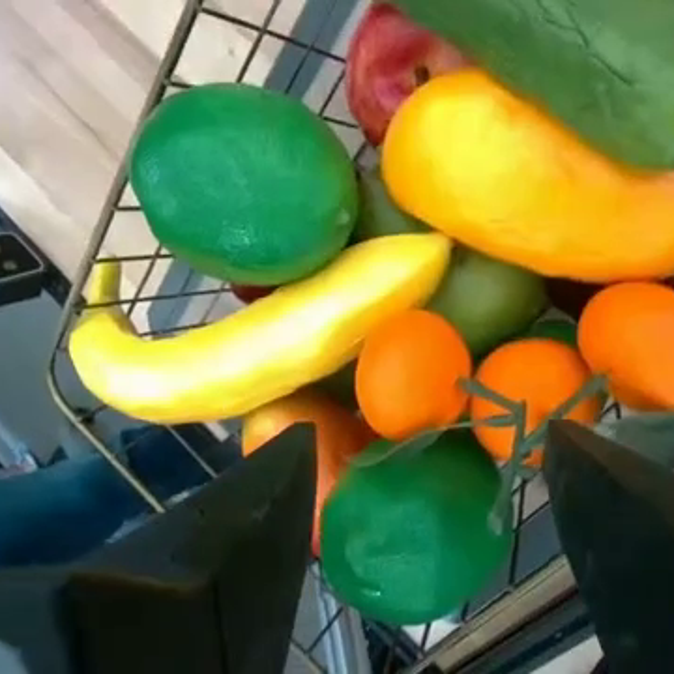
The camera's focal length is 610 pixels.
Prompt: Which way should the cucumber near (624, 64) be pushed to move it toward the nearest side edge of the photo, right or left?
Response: right

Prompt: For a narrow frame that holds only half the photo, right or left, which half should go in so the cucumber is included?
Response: right

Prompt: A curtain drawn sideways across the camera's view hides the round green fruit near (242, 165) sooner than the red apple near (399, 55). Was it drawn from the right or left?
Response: left

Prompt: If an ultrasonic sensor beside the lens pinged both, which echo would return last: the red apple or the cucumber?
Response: the red apple

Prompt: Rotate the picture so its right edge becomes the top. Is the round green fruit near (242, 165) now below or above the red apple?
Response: below

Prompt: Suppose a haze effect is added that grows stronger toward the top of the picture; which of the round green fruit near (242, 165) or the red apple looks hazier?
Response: the red apple

